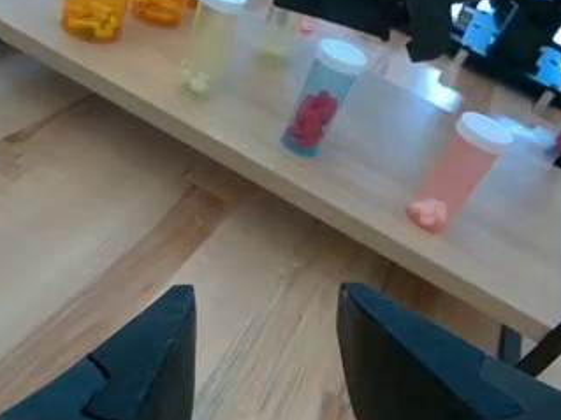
> what depth is the pink bottle seen at 480,141 at
[mm]
266
> what depth is the yellowish bottle seen at 222,0 at
[mm]
295
> How long is the pink bottle seen at 480,141 (mm)?
63
> Can I get the width of the pink bottle seen at 480,141 (mm)?
22
